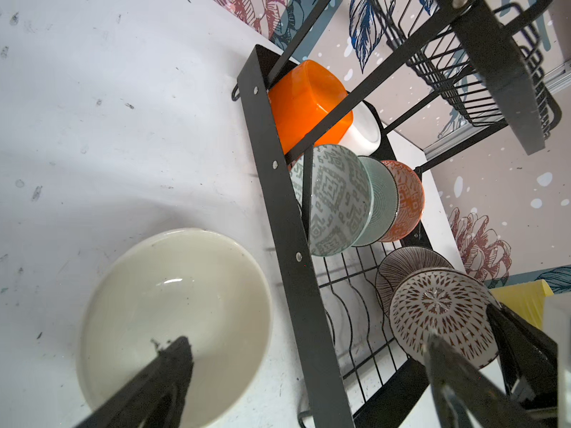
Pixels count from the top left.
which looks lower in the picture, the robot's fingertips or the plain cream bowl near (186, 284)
the robot's fingertips
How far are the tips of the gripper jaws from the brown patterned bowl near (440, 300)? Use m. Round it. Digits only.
0.27
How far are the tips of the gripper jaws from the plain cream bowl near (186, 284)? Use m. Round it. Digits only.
0.16
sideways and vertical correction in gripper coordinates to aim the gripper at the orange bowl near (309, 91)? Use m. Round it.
right: 0.01, up: 0.08
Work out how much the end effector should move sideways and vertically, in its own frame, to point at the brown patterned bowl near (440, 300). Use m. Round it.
right: 0.17, down: 0.14
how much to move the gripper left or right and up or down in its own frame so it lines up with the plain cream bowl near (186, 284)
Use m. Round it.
left: 0.10, down: 0.06
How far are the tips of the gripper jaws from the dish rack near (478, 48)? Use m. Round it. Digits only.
0.17
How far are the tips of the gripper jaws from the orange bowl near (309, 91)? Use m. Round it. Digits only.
0.25
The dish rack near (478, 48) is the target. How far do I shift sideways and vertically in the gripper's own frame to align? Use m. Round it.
right: 0.10, up: 0.10
